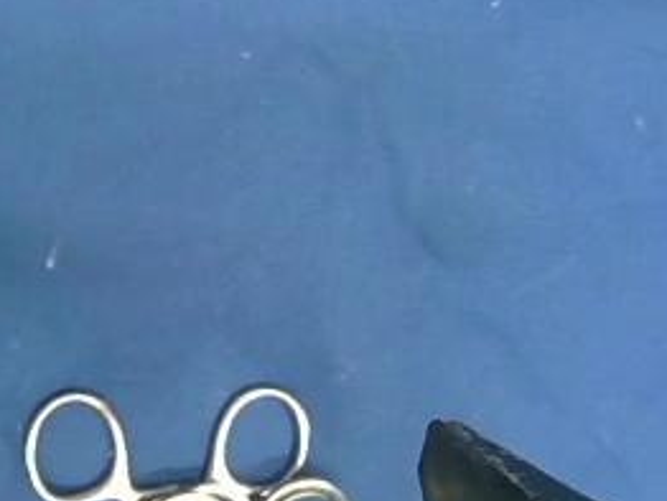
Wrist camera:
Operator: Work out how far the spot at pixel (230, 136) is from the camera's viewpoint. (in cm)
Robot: 22.8
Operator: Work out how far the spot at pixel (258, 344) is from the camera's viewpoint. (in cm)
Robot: 24.2
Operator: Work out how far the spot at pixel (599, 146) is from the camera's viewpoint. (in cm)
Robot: 26.2
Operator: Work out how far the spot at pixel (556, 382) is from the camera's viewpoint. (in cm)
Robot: 27.2
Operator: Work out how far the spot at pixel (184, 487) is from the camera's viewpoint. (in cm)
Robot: 24.1
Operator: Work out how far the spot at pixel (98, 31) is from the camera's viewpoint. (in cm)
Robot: 21.3
